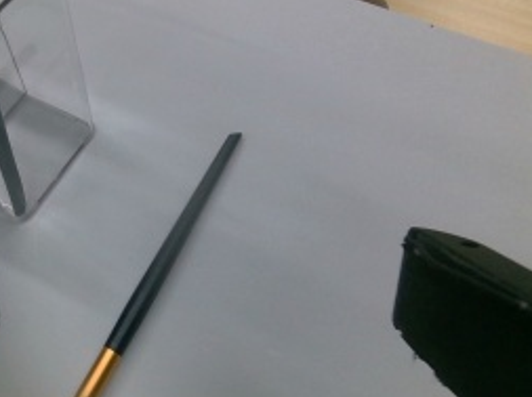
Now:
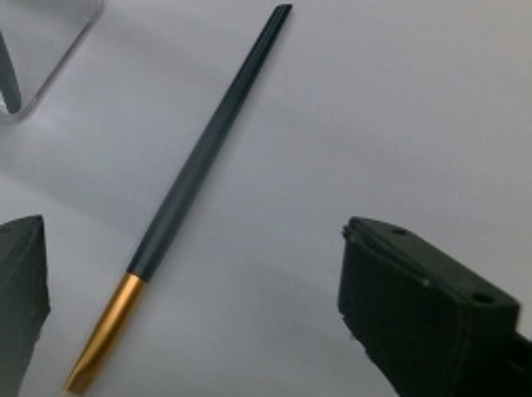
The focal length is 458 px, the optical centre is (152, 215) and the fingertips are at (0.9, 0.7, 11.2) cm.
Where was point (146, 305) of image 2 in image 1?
[121, 375]
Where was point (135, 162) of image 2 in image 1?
[115, 256]
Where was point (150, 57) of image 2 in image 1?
[130, 173]
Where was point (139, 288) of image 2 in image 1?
[114, 361]
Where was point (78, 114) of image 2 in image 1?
[72, 217]
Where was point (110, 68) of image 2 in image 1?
[99, 181]
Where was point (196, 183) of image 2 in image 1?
[164, 271]
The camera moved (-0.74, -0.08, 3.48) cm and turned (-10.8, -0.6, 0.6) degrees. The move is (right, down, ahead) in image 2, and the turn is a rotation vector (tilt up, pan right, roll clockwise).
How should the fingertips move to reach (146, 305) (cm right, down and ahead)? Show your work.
In image 1: (121, 375)
Lens distortion: small
With the camera's turn undone = (121, 375) rotated by (10.8, 0.6, -0.6) degrees = (128, 283)
Shift in y = 283 − 305 = -22 px
Pixels from centre = 283 − 215 = 68 px
Depth = (focal length × move down − pixels from centre × move ahead) ÷ shift = (458 × (-0.08) − 68 × 3.48) ÷ (-22) = (-36.64 − 236.64) ÷ (-22) = -273.28 ÷ (-22) = 12.4 cm
Right of the camera = (x − centre x) × depth ÷ focal length = (146 − 152) × 12.4 ÷ 458 = -0.2 cm
Down from the camera = (y − centre y) × depth ÷ focal length = (305 − 215) × 12.4 ÷ 458 = 2.4 cm
From the fingertips = (right, down, depth) − fingertips = (-0.2, 2.4, 12.4) − (0.9, 0.7, 11.2) = (-1.1, 1.7, 1.2) cm
Would closing now pinch that exact spot? no
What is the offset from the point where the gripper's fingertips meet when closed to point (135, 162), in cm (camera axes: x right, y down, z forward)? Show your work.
In image 1: (115, 256)
Lens distortion: small
With the camera's turn undone = (115, 256) rotated by (10.8, 0.6, -0.6) degrees = (120, 170)
Shift in x = 120 − 135 = -15 px
Pixels from centre = 120 − 152 = -32 px
Depth = (focal length × move right − pixels from centre × move ahead) ÷ shift = (458 × (-0.74) − (-32) × 3.48) ÷ (-15) = (-338.92 − (-111.36)) ÷ (-15) = -227.56 ÷ (-15) = 15.2 cm
Right of the camera = (x − centre x) × depth ÷ focal length = (135 − 152) × 15.2 ÷ 458 = -0.6 cm
Down from the camera = (y − centre y) × depth ÷ focal length = (162 − 215) × 15.2 ÷ 458 = -1.8 cm
From the fingertips = (right, down, depth) − fingertips = (-0.6, -1.8, 15.2) − (0.9, 0.7, 11.2) = (-1.5, -2.5, 4.0) cm
Would closing now pinch that exact spot? no
